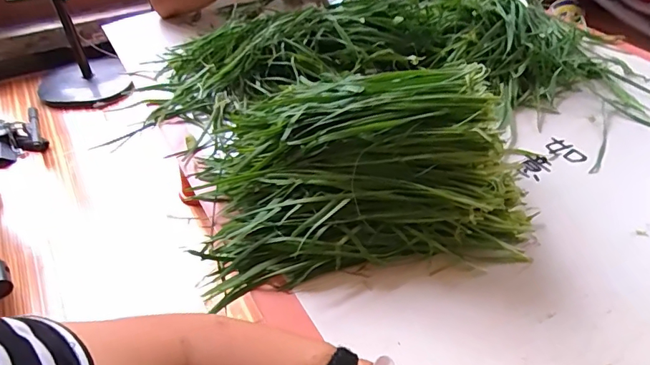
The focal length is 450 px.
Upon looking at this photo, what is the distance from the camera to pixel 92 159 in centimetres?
172.2

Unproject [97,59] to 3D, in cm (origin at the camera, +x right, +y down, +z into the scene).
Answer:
(-110.1, -59.8, 218.9)

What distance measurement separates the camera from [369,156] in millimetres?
447

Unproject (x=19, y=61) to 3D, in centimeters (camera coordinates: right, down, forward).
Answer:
(-149.6, -59.1, 221.5)

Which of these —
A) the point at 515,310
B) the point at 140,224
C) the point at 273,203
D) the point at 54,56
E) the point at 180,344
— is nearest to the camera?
the point at 180,344

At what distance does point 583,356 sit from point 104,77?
7.682ft

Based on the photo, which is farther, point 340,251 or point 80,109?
point 80,109

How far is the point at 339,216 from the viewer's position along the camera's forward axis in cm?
44.3

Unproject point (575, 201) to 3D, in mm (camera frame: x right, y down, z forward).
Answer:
(286, 22, 517)

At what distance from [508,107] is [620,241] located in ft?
0.825

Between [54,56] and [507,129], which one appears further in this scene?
[54,56]

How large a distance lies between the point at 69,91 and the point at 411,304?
2111 mm

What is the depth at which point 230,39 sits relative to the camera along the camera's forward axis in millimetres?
725

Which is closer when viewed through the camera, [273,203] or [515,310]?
[515,310]

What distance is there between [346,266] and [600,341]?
230 mm

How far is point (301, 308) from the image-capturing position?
419 millimetres

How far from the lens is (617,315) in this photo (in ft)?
1.346

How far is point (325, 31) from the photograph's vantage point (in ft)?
2.279

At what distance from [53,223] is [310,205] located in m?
1.805

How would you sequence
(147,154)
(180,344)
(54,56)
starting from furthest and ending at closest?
(54,56) → (147,154) → (180,344)

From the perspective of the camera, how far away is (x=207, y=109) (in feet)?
2.121

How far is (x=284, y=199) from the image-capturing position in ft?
1.519

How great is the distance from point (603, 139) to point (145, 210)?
65.00 inches
